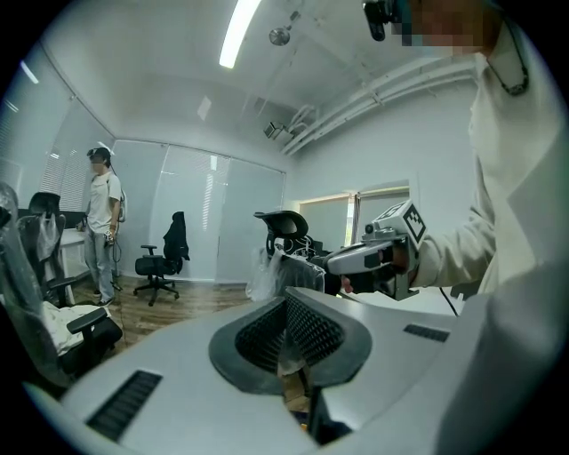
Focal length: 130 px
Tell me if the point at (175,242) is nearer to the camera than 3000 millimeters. Yes.
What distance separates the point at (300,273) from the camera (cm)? About 59.6 centimeters.
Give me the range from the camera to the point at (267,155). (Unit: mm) About 2633 millimeters.
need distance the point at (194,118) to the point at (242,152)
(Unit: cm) About 117.7 centimeters.
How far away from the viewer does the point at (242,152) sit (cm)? About 238.4 centimeters.
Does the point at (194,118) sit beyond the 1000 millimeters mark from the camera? Yes.
